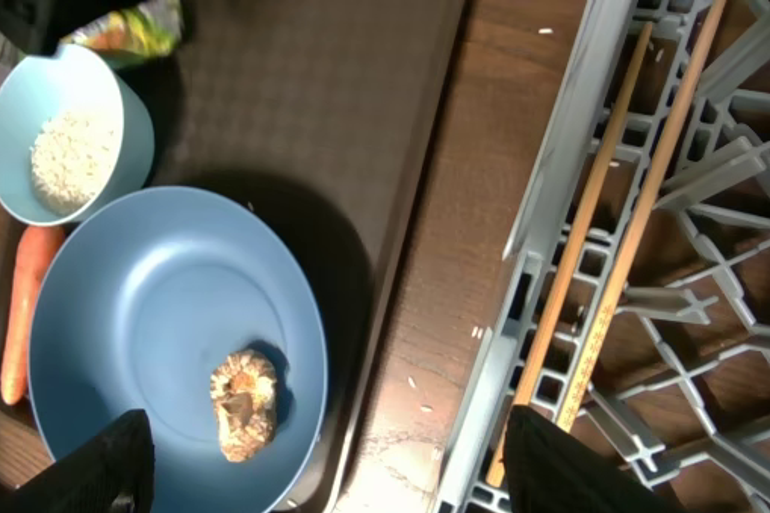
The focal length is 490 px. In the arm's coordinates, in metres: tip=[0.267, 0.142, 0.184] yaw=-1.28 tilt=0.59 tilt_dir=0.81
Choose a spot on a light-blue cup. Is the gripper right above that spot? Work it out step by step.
Light-blue cup: pixel (62, 82)
Spot straight below the gripper: (442, 357)
Error right in the image ≈ -0.253 m
Error up in the image ≈ 0.183 m
Image right, in the arm's axes = (cos(yaw), sin(yaw)) = (cos(-1.28), sin(-1.28)) = (0.287, -0.958)
Image up, in the arm's axes = (-sin(yaw), cos(yaw)) = (0.958, 0.287)
Move = error right × image right + error up × image up = -0.253 × (0.287, -0.958) + 0.183 × (0.958, 0.287) = (0.103, 0.295) m
New position = tip + move = (0.267, 0.142) + (0.103, 0.295) = (0.370, 0.437) m
Length of the move = √(0.103² + 0.295²) = 0.312 m
Lined up (within 0.02 m)? 0.312 ≥ 0.02, so no
